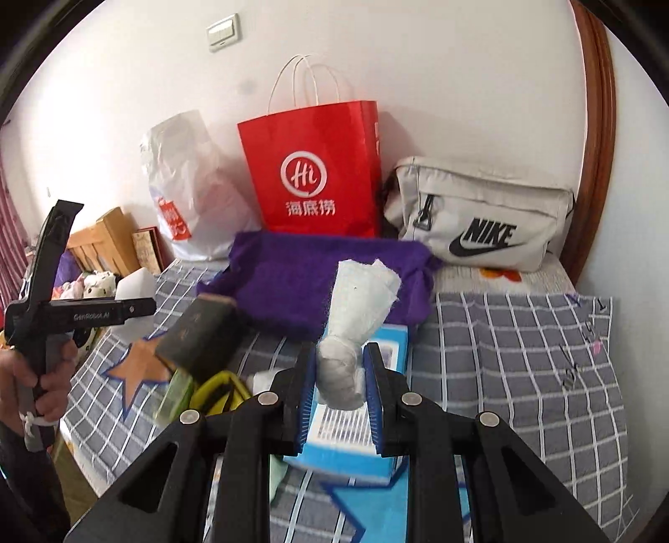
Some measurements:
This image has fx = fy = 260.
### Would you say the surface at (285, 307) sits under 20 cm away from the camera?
no

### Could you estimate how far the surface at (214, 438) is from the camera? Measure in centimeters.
5.9

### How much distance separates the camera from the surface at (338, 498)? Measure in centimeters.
17.9

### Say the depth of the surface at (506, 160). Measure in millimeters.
400

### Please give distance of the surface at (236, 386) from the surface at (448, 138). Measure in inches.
21.2

